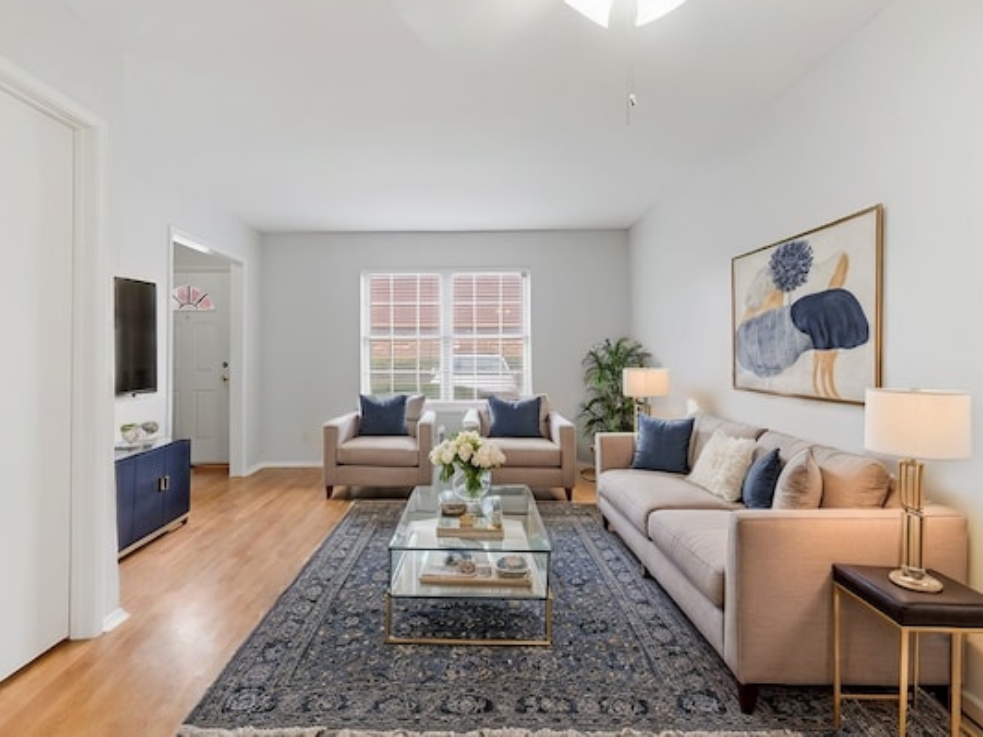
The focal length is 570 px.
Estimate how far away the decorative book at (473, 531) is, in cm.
279.9
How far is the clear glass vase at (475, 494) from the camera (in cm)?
322.7
